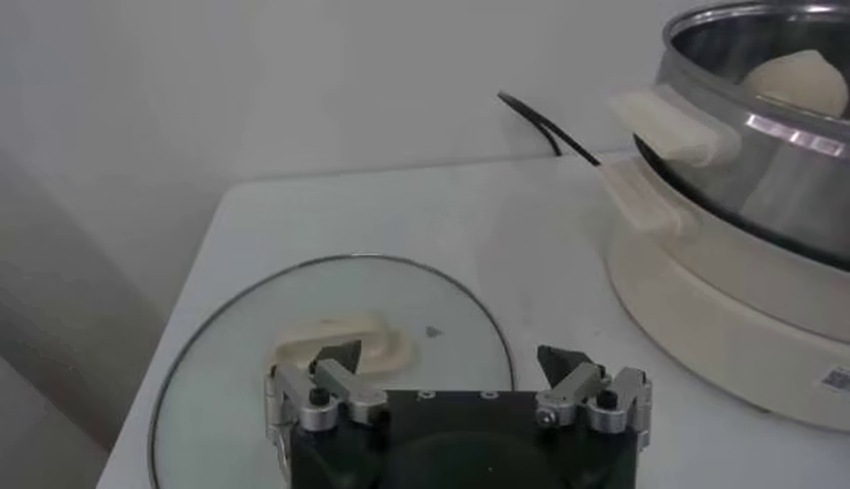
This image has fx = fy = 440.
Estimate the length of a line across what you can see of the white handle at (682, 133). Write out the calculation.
Physical span ≈ 7.9 cm
Edge pixels: (624, 94), (724, 162)
Apparent span = √((724 − 624)² + (162 − 94)²) = 121 px
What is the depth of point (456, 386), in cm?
34.4
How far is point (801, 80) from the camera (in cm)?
33.8
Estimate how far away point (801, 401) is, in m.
0.30
